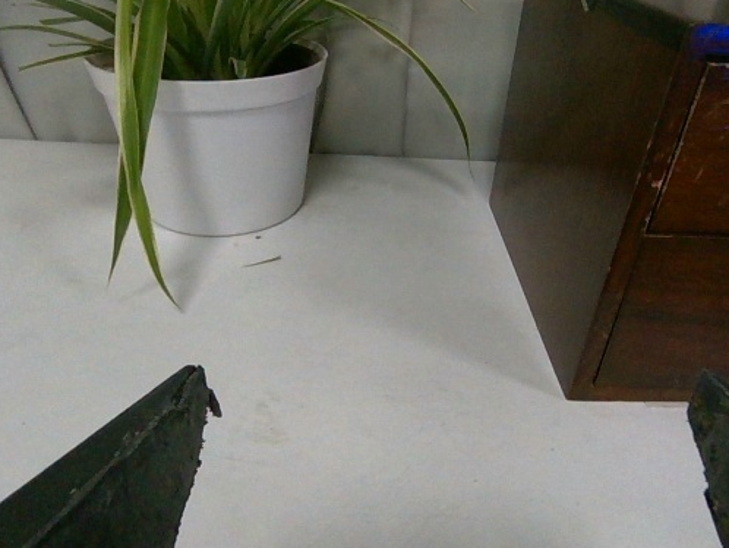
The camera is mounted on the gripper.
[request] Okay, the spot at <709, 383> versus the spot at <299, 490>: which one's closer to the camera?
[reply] the spot at <709, 383>
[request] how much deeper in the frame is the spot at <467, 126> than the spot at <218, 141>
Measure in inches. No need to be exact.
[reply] 7 in
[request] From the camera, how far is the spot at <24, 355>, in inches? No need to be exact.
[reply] 14 in
